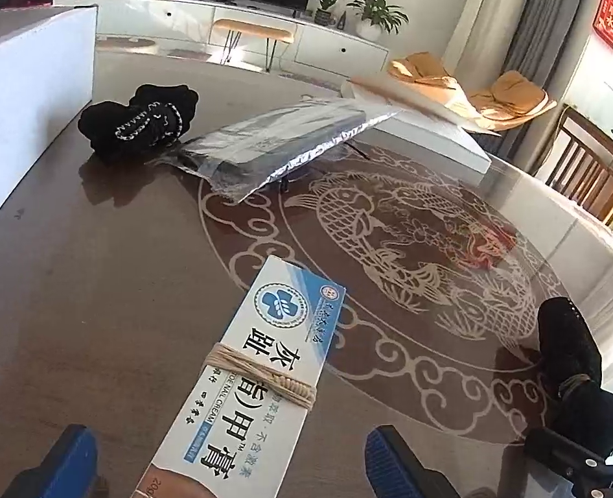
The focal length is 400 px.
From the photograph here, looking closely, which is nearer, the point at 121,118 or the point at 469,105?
the point at 121,118

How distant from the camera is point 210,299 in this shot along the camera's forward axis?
19.0cm

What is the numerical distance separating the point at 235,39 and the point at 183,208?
8.554 feet

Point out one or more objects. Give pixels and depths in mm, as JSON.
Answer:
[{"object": "brown table", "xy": [81, 295], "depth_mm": 165}, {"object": "silvery plastic package", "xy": [276, 140], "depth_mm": 273}]

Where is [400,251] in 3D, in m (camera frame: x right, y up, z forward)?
(0.068, 0.000, 0.282)

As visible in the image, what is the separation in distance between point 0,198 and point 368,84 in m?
0.48

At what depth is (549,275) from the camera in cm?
36.5

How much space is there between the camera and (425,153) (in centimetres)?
48.6

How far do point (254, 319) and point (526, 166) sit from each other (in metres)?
2.69

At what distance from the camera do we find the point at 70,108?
28.6 cm

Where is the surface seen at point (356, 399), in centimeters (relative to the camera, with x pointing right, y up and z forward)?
(2.4, -6.7, 17.3)

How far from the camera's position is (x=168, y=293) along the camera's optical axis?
18.4cm

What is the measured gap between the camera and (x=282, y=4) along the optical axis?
2496mm

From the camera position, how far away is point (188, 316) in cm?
17.7

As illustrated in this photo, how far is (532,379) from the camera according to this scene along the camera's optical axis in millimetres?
232

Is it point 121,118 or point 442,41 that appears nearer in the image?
point 121,118

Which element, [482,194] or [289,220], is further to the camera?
[482,194]

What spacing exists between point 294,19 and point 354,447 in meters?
2.84
